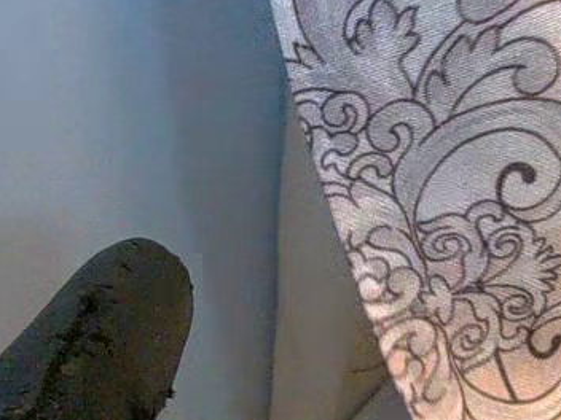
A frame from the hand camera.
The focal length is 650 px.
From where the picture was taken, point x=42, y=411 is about 63 millimetres away.
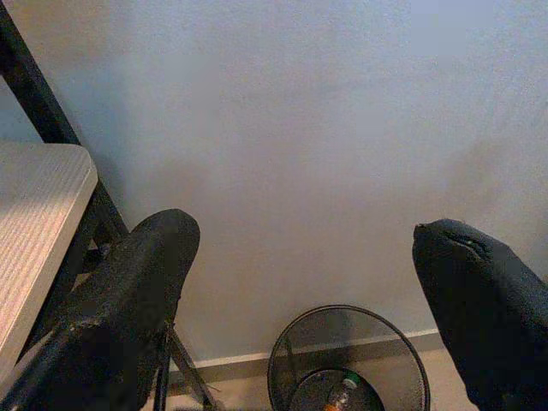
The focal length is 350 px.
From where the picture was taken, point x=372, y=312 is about 638 millimetres away.
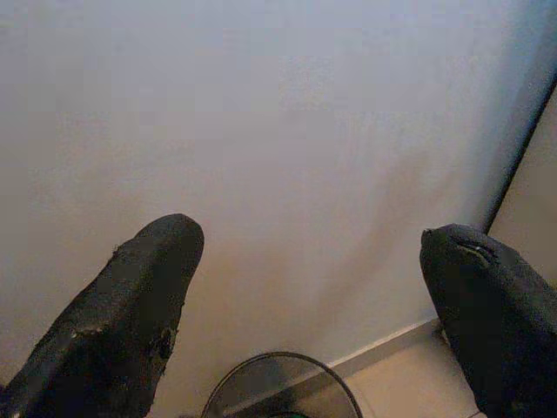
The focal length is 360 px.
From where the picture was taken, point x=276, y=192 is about 441 millimetres away.
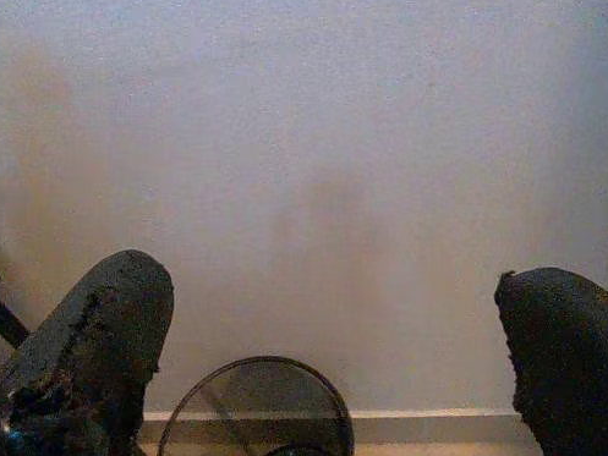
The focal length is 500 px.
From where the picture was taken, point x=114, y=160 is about 485 millimetres away.
